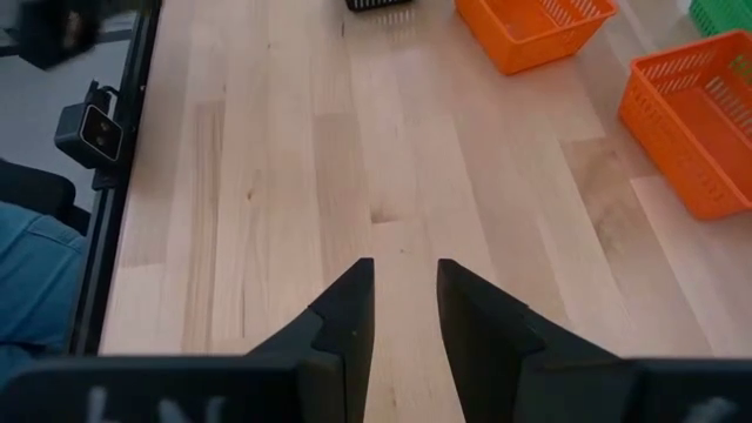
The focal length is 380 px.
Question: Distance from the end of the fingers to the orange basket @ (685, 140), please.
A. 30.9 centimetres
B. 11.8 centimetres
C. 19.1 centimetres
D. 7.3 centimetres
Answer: A. 30.9 centimetres

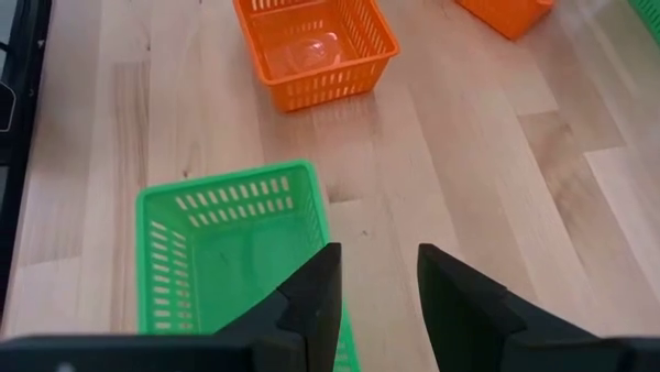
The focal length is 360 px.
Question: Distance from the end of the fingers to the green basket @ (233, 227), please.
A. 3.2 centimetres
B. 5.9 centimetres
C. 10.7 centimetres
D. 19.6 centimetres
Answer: D. 19.6 centimetres

